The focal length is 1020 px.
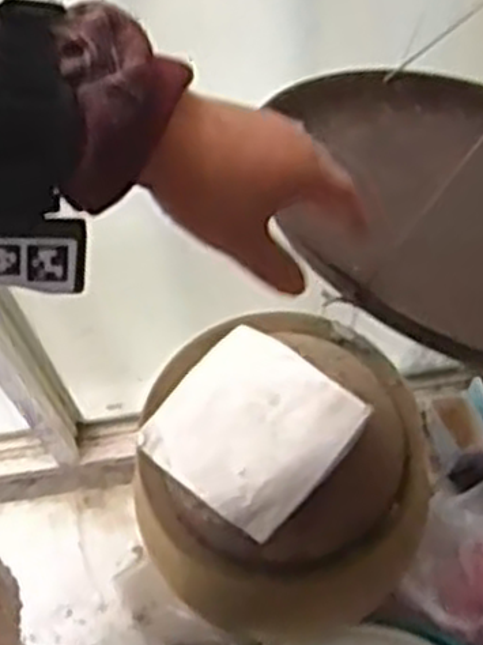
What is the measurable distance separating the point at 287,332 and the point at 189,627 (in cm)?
43.5

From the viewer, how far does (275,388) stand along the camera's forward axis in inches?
33.89

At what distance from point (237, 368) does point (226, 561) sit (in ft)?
0.573

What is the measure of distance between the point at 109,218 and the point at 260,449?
0.328 m

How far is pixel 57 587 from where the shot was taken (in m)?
1.266

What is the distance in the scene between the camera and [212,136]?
0.398 meters

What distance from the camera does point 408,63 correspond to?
2.311ft

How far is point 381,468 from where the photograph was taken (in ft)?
2.953

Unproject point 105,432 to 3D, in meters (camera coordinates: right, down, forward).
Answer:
(-0.172, 0.138, 1.307)

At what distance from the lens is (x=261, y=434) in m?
0.846

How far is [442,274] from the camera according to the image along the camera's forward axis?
56.5 centimetres

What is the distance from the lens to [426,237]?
58.4 centimetres

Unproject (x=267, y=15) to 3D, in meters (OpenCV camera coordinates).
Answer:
(0.016, -0.191, 0.626)

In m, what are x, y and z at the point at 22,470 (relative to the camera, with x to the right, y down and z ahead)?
(-0.277, 0.186, 1.315)

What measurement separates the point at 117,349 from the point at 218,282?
0.494ft

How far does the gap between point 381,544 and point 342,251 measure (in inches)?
18.55

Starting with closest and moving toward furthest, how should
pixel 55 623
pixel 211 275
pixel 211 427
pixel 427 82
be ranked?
pixel 427 82, pixel 211 427, pixel 211 275, pixel 55 623

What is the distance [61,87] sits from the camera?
1.182 feet

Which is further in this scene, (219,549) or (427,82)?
(219,549)

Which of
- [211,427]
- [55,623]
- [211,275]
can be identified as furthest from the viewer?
[55,623]

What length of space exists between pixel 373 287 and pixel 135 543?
0.835 metres

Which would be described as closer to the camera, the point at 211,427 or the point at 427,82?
the point at 427,82
